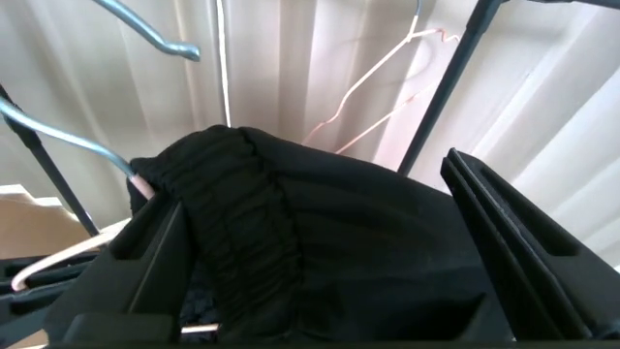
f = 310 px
Of the two, the spot at (338, 81) and the spot at (407, 20), which is closest to the camera? Use a full sentence. Answer: Comparing the spot at (338, 81) with the spot at (407, 20), the nearer to the camera is the spot at (407, 20).
camera to the spot at (573, 32) distance pls
Use a full sentence. Answer: Along the camera's viewing axis, the spot at (573, 32) is 573 millimetres out.
For my depth test, please say which of the spot at (209, 108) and the spot at (426, 67) is the farther object. Use a full sentence. Answer: Of the spot at (209, 108) and the spot at (426, 67), the one farther from the camera is the spot at (209, 108).
If you measured straight from the spot at (573, 32) to the spot at (407, 20) with a ruler, what would you get? Use a full sentence. Answer: The real-world distance between the spot at (573, 32) and the spot at (407, 20) is approximately 316 millimetres.
Depth to the spot at (476, 120), please. Use a full sentence. Answer: Measured from the camera, the spot at (476, 120) is 768 millimetres away.
